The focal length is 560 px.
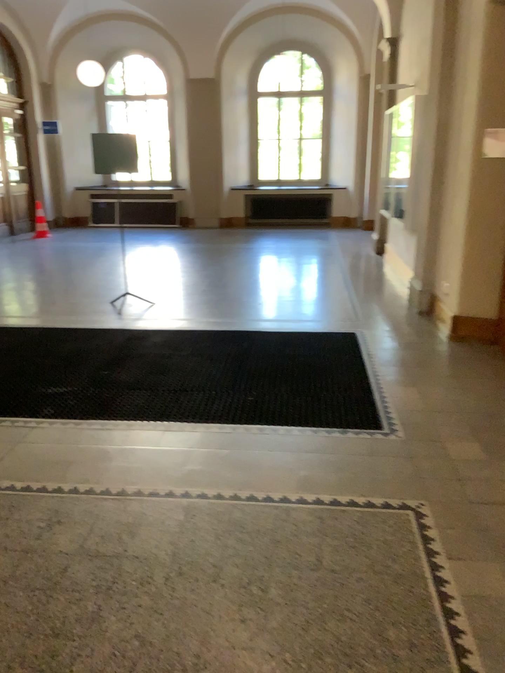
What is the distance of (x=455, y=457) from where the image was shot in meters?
3.01

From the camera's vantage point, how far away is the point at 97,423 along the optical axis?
135 inches

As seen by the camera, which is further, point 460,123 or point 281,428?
point 460,123

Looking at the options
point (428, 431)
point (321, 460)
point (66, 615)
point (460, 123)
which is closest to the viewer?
point (66, 615)

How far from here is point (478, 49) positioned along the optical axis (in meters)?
4.42

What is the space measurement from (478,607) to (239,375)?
2390 millimetres

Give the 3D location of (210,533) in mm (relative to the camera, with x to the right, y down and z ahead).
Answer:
(-176, 876, 2416)

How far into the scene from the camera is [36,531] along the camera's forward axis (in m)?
2.45

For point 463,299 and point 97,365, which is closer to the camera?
point 97,365

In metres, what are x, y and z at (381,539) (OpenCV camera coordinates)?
(0.55, 0.88, 2.37)

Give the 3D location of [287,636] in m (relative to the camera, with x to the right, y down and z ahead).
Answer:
(0.12, 1.03, 1.90)

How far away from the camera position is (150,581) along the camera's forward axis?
2.15m

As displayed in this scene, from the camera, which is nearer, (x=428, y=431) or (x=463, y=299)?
(x=428, y=431)

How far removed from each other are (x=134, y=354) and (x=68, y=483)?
1.86 m

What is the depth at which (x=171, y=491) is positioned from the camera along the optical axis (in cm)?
271

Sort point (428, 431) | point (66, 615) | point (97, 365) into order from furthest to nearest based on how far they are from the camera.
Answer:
point (97, 365), point (428, 431), point (66, 615)

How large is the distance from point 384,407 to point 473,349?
1511 mm

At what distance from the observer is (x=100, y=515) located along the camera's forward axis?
255 centimetres

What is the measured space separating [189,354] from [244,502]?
206 centimetres

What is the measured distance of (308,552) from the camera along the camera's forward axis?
2303 mm

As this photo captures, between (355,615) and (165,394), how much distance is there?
2.16 meters

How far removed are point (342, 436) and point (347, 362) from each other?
121cm

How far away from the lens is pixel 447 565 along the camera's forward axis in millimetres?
2211
